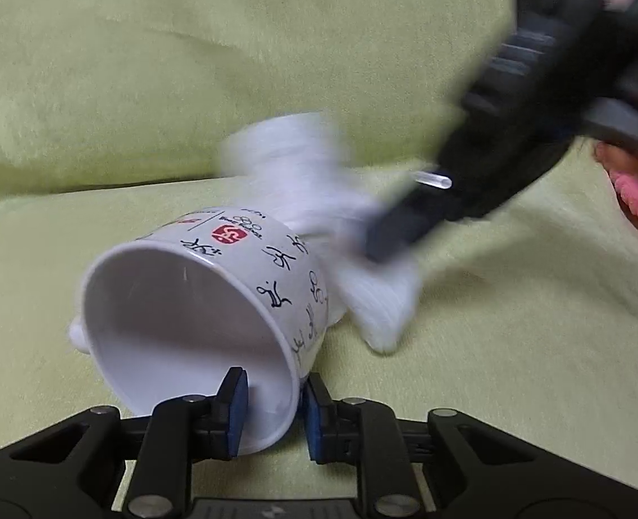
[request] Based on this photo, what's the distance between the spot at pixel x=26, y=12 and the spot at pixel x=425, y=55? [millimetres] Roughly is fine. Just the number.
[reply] 613
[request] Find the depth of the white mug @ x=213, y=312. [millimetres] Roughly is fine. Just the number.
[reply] 180
